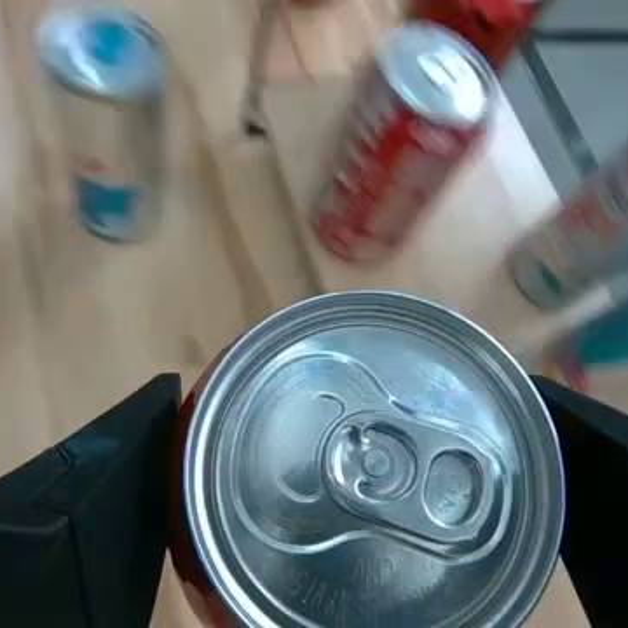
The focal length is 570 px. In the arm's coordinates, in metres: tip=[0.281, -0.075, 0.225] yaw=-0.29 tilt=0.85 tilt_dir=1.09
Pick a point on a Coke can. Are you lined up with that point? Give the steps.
Coke can: at (421, 110)
Where the gripper would land if lowered vertically: (370, 406)
Offset right in the picture ≈ 0.046 m
Offset up in the picture ≈ 0.148 m
Picture right, in the arm's axes = (cos(yaw), sin(yaw)) = (cos(-0.29), sin(-0.29)) = (0.958, -0.286)
Picture up, in the arm's axes = (-sin(yaw), cos(yaw)) = (0.286, 0.958)
Move = offset right · picture right + offset up · picture up = 0.046 · (0.958, -0.286) + 0.148 · (0.286, 0.958) = (0.086, 0.129) m
Target = tip + move = (0.281, -0.075) + (0.086, 0.129) = (0.367, 0.054) m
Length of the move = √(0.086² + 0.129²) = 0.155 m
Lined up (within 0.02 m)? 0.155 ≥ 0.02, so no
